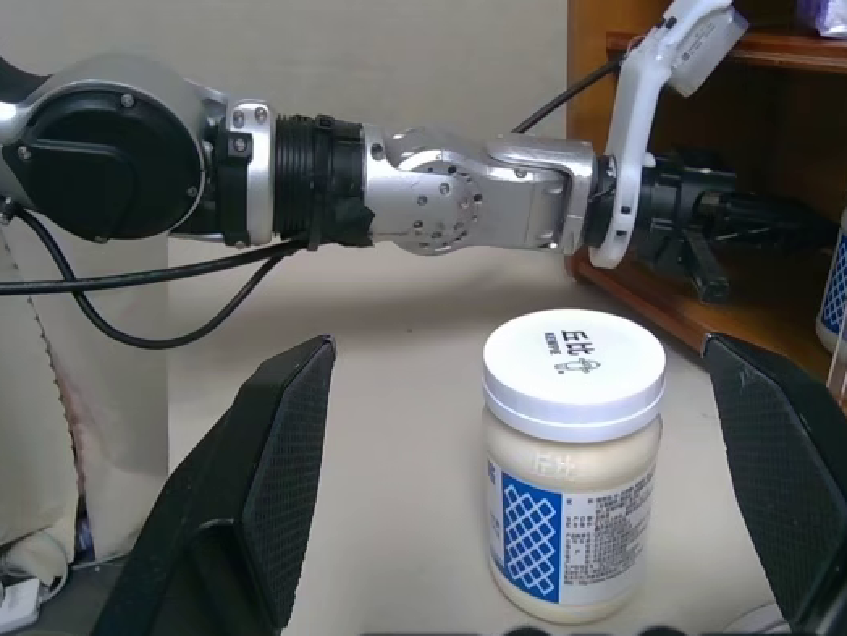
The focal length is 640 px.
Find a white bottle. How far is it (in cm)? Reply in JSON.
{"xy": [571, 376], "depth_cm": 18.8}
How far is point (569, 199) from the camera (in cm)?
30.5
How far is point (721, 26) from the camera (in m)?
0.27
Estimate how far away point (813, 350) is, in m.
0.32
